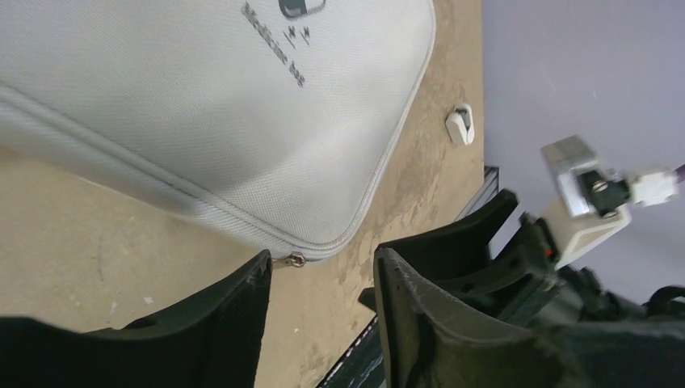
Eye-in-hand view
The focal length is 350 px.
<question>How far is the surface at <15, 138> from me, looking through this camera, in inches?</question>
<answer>It's about 4.5 inches away.</answer>
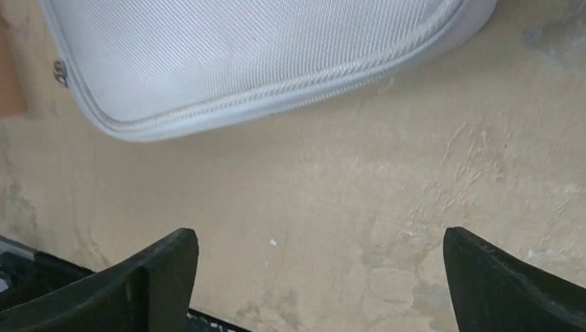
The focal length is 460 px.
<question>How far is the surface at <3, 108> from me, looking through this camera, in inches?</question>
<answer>It's about 17.4 inches away.</answer>
